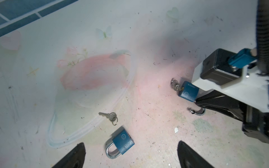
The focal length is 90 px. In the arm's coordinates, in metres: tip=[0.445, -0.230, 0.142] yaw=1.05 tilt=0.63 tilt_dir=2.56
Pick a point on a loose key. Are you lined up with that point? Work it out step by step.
Loose key: pixel (108, 116)
Going straight down, the gripper lands at: (127, 124)
Gap right in the image ≈ -0.043 m
Gap up in the image ≈ 0.017 m
Image right, in the arm's axes = (cos(yaw), sin(yaw)) = (cos(1.05), sin(1.05)) = (0.498, 0.867)
Image up, in the arm's axes = (-sin(yaw), cos(yaw)) = (-0.867, 0.498)
Move = gap right · image right + gap up · image up = -0.043 · (0.498, 0.867) + 0.017 · (-0.867, 0.498) = (-0.036, -0.029) m
Target = tip + move = (0.445, -0.230) + (-0.036, -0.029) = (0.409, -0.259) m
Distance to move = √((-0.036)² + (-0.029)²) = 0.046 m
Lined up (within 0.02 m)? 0.046 ≥ 0.02, so no
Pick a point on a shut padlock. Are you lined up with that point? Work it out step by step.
Shut padlock: pixel (120, 143)
Going straight down, the gripper lands at: (127, 124)
Gap right in the image ≈ -0.013 m
Gap up in the image ≈ -0.035 m
Image right, in the arm's axes = (cos(yaw), sin(yaw)) = (cos(1.05), sin(1.05)) = (0.498, 0.867)
Image up, in the arm's axes = (-sin(yaw), cos(yaw)) = (-0.867, 0.498)
Move = gap right · image right + gap up · image up = -0.013 · (0.498, 0.867) + (-0.035) · (-0.867, 0.498) = (0.024, -0.029) m
Target = tip + move = (0.445, -0.230) + (0.024, -0.029) = (0.469, -0.259) m
Distance to move = √(0.024² + (-0.029)²) = 0.038 m
Lined up (within 0.02 m)? 0.038 ≥ 0.02, so no
